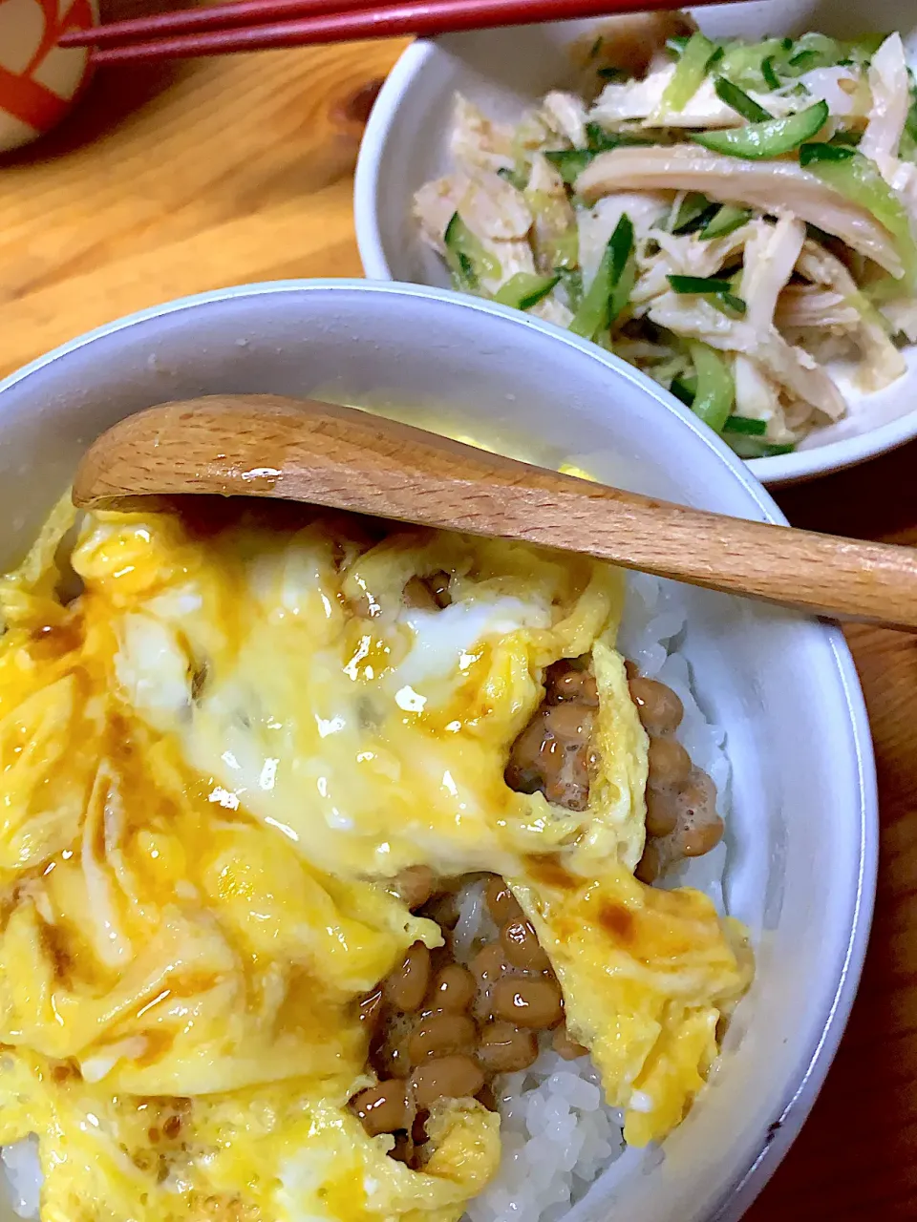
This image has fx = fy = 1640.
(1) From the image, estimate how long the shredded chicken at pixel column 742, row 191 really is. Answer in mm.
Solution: 56
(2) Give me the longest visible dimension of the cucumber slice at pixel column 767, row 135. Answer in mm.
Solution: 25
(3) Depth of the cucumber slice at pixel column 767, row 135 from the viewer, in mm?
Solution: 304
